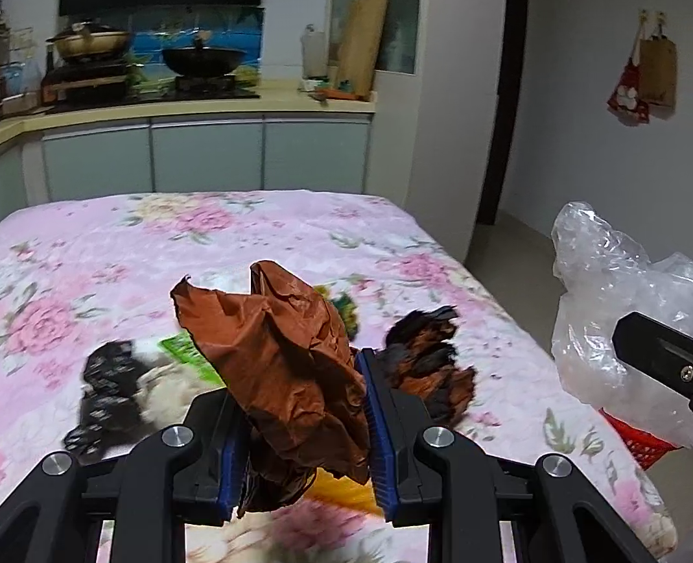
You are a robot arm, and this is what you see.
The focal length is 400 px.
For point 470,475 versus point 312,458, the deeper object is point 312,458.
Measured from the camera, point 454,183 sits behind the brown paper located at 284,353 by 46.4 inches.
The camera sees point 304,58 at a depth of 62.7 inches.
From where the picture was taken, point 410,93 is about 43.5 inches away.
